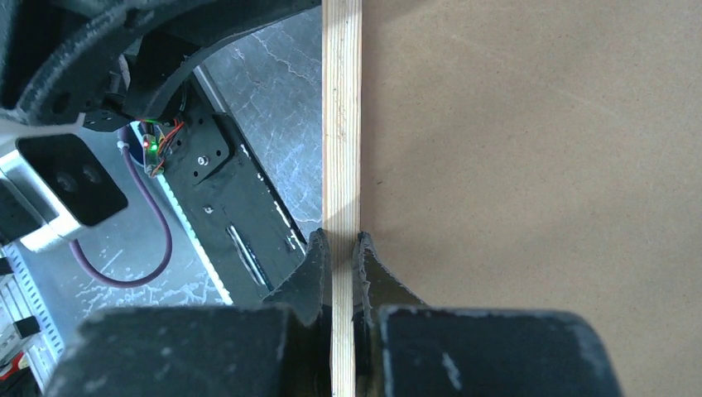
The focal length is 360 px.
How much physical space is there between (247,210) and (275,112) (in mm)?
105

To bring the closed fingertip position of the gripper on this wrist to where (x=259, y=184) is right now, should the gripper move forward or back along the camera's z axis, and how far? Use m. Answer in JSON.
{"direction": "forward", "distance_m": 0.215}

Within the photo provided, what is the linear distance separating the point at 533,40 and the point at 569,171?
0.182 feet

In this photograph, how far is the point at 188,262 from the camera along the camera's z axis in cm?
41.6

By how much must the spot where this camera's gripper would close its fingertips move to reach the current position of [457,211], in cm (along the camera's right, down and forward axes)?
(4.9, -1.2, 0.7)

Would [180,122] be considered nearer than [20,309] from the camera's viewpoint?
Yes

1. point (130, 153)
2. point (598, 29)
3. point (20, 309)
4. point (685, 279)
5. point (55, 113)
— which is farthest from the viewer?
point (20, 309)

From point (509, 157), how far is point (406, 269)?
66mm

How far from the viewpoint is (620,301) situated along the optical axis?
0.535 ft

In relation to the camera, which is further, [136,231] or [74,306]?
[74,306]

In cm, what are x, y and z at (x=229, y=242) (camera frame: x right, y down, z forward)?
(-12.9, 4.6, 38.6)

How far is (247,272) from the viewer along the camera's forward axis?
1.253ft

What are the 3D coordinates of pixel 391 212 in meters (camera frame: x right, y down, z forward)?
(0.018, 0.006, 0.158)

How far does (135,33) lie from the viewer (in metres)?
0.106

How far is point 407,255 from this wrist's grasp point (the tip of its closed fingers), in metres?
0.033

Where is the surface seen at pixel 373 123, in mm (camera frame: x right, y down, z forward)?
(10, -32, 150)

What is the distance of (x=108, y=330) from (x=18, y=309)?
2.526ft

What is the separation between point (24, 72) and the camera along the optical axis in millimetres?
96

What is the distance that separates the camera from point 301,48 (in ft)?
1.076

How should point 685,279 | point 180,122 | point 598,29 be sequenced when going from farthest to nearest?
point 180,122 → point 685,279 → point 598,29

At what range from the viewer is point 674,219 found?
150 mm

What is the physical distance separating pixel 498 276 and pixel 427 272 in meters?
0.032

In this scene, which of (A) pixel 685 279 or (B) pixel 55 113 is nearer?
(B) pixel 55 113

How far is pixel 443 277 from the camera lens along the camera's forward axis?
0.543 feet

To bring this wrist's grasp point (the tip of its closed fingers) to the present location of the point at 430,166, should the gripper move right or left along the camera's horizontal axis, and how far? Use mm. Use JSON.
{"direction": "right", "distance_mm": 36}

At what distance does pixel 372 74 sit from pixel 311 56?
20.1cm

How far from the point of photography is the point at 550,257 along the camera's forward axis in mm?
158
